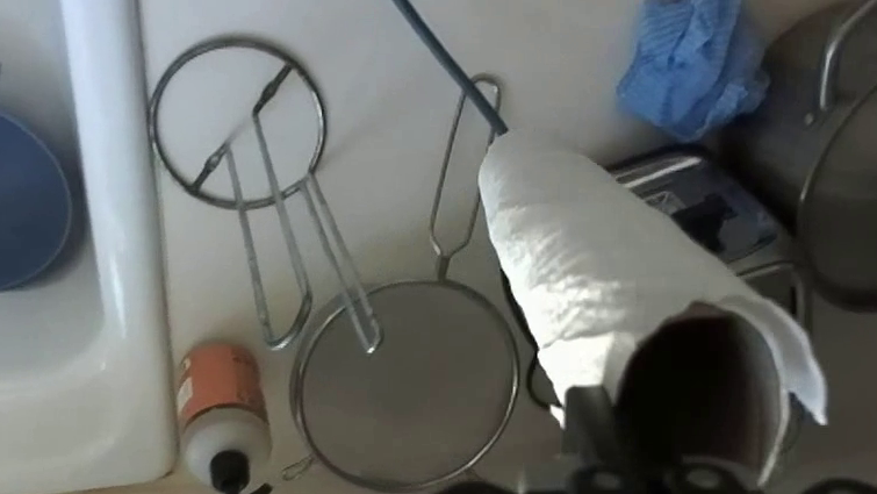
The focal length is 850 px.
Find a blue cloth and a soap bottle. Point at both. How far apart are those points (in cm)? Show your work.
Blue cloth: pixel (694, 63), depth ≈ 64.5 cm
Soap bottle: pixel (224, 399), depth ≈ 65.3 cm
Gap in the image plane ≈ 43.9 cm
Depth gap = 65.3 − 64.5 = 0.8 cm
Distance = √(gap in the image plane² + depth gap²) = √(43.9² + 0.8²) = 43.9 cm
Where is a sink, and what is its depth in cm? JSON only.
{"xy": [105, 156], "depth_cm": 58.9}
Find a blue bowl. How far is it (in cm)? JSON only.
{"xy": [7, 231], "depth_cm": 75.0}
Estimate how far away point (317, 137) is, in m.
0.64
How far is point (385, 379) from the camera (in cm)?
76.0
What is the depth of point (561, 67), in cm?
67.2
